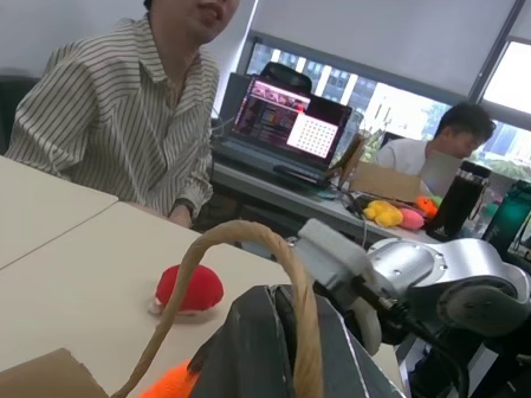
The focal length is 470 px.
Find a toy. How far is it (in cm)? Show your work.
Pixel: (379, 210)
Edge pixels: (368, 205), (400, 222)
Size in the image = sqrt((400 - 368)^2 + (222 - 205)^2) = 36 px
Physical size: about 9.5 cm
Depth = focal length * physical size / size in the image = 470 * 9.5 / 36 = 124.0 cm
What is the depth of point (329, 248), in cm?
31.8
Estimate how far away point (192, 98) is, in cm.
98.5
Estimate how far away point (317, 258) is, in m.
0.321
